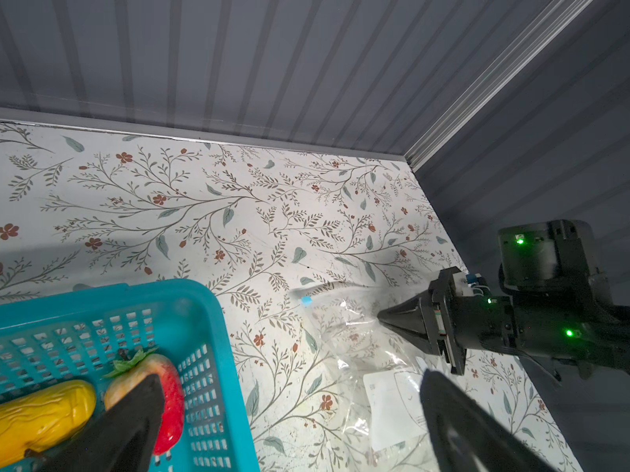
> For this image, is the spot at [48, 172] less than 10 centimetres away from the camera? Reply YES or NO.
NO
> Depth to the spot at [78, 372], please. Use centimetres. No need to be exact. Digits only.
21
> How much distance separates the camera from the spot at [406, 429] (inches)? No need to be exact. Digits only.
14
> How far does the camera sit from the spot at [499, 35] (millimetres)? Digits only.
514
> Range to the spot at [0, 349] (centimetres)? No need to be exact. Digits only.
15
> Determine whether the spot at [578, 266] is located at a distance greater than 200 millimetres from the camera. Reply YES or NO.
YES
